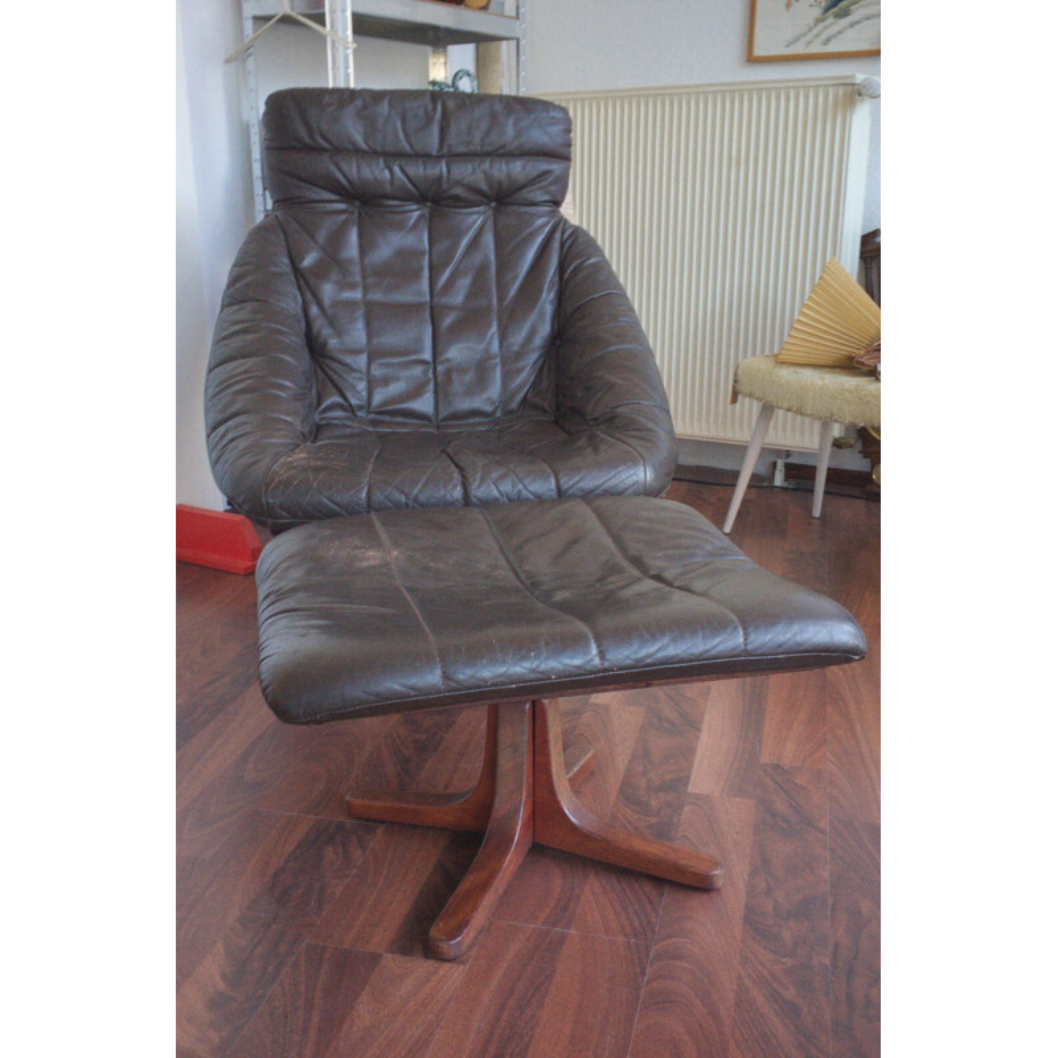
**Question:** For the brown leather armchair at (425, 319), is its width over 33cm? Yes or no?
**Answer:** yes

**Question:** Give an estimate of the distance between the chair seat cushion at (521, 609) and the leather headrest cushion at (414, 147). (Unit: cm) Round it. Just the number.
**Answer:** 98

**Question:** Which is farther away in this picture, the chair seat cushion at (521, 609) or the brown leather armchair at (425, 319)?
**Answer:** brown leather armchair

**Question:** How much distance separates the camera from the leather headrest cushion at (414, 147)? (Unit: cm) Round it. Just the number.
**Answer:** 240

